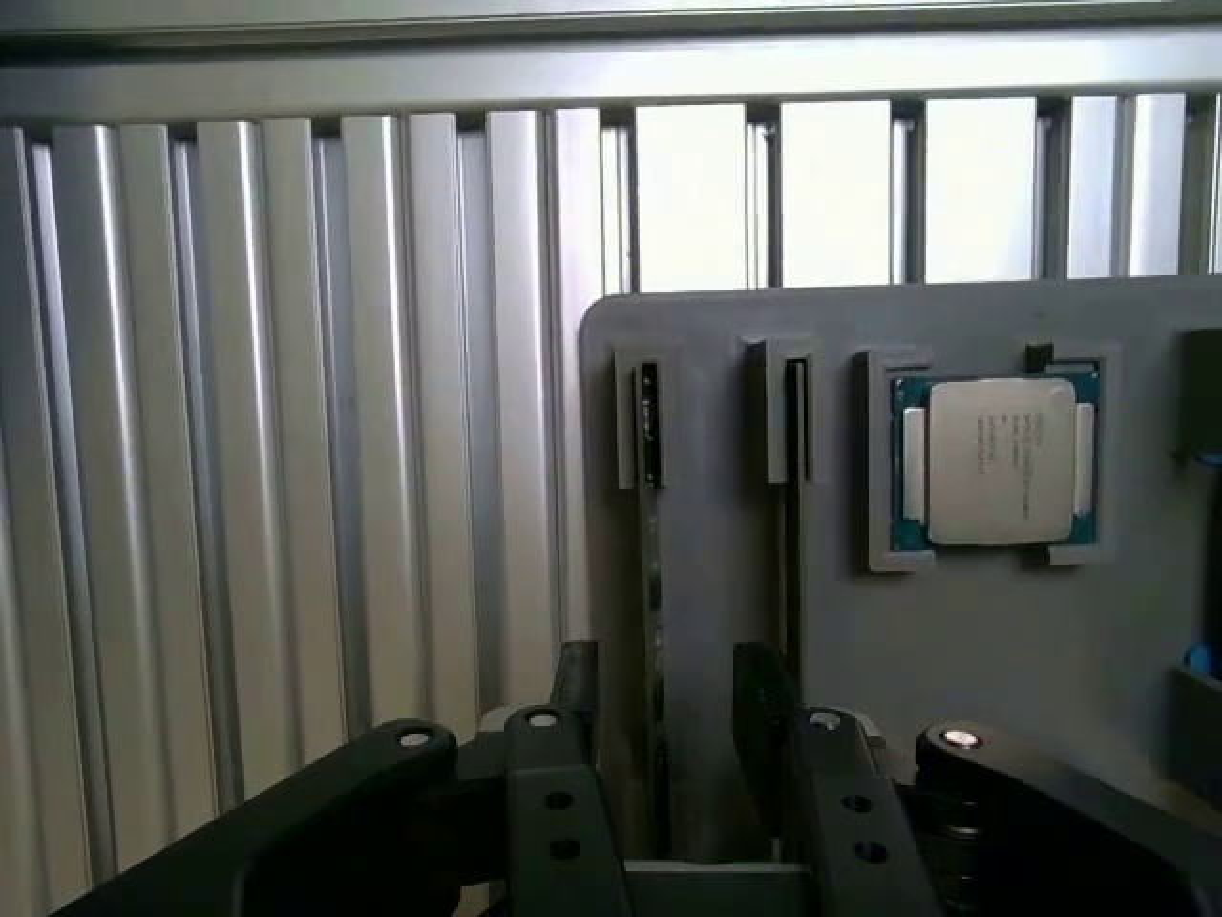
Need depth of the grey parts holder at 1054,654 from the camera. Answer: 0.208 meters
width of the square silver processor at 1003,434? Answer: 0.037 meters
